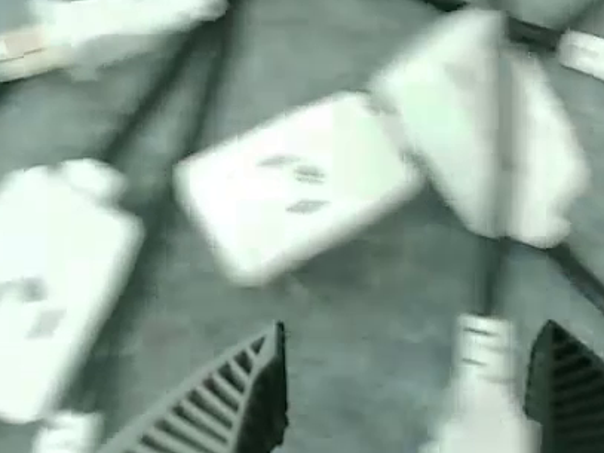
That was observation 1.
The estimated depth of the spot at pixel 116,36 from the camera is 16.4 centimeters.
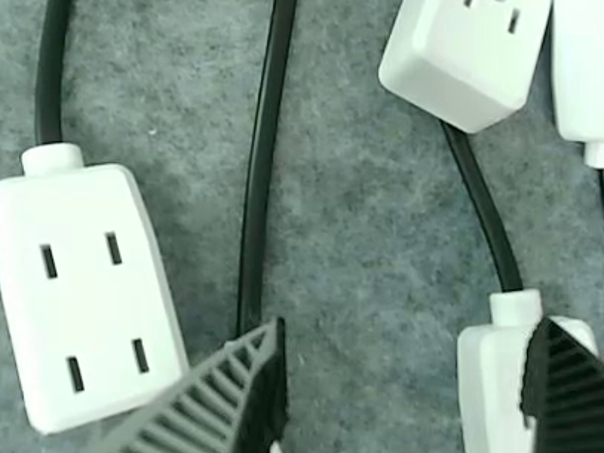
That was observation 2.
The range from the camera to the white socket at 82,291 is 13.3 centimeters.
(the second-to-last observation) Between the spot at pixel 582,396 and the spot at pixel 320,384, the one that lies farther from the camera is the spot at pixel 320,384.
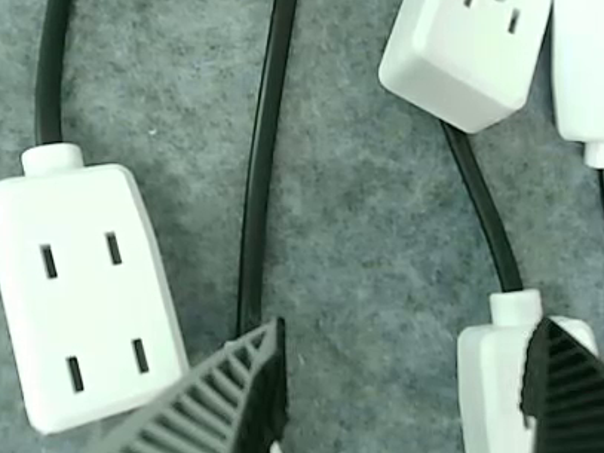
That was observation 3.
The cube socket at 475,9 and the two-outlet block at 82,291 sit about 10.1 centimeters from each other.
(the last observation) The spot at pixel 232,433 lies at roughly 9.7 centimeters from the camera.
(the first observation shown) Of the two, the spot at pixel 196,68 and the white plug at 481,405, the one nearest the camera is the white plug at 481,405.
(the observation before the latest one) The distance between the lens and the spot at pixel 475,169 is 16.6 centimeters.
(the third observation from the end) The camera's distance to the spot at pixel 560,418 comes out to 9.5 centimeters.
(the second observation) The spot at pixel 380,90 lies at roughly 16.9 centimeters from the camera.
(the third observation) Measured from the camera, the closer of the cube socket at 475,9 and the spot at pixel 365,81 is the cube socket at 475,9.
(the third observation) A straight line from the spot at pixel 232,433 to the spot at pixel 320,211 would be 7.7 centimeters long.
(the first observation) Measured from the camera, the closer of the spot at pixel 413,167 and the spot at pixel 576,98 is the spot at pixel 413,167.
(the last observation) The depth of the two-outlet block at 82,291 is 13.3 centimeters.
